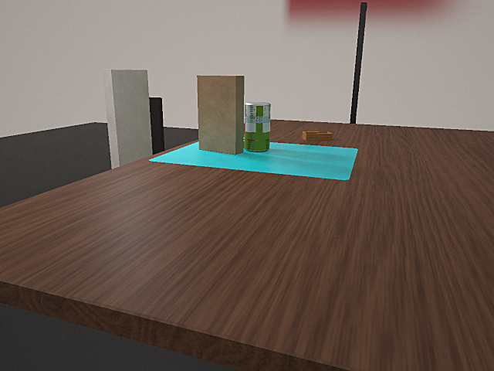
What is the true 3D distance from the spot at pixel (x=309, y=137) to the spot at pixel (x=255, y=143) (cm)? 25.1cm
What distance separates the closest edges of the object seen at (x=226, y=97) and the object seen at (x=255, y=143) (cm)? 1.5cm
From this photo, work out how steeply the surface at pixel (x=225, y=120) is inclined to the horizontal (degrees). 90°
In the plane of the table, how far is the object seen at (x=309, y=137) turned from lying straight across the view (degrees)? 7°
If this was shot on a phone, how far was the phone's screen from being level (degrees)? 73°
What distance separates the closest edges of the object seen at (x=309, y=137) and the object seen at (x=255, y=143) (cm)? 18.4cm
